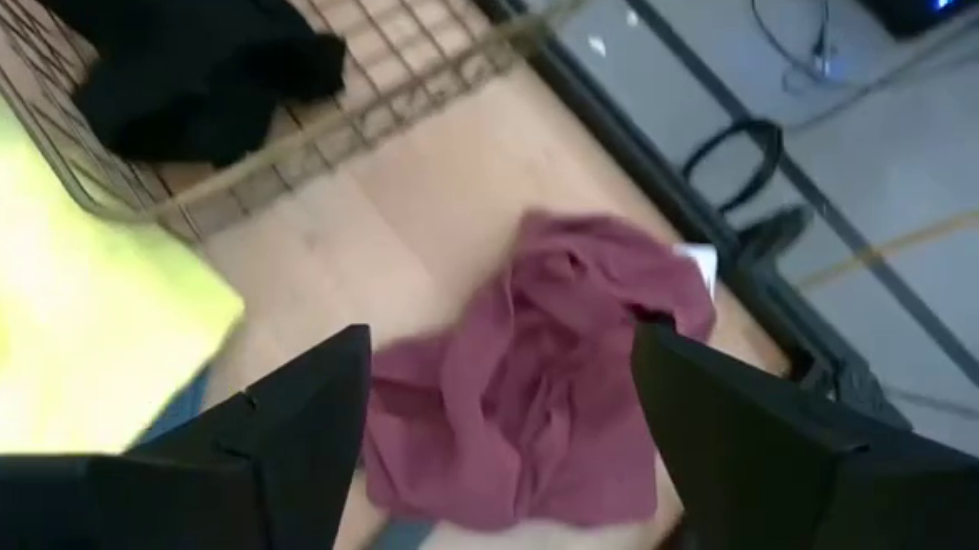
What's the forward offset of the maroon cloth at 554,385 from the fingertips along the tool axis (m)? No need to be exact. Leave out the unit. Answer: 0.15
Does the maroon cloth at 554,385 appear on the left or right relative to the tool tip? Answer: right
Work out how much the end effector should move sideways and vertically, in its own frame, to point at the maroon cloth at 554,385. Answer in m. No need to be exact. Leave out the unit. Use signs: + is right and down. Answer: [0.05, 0.12]
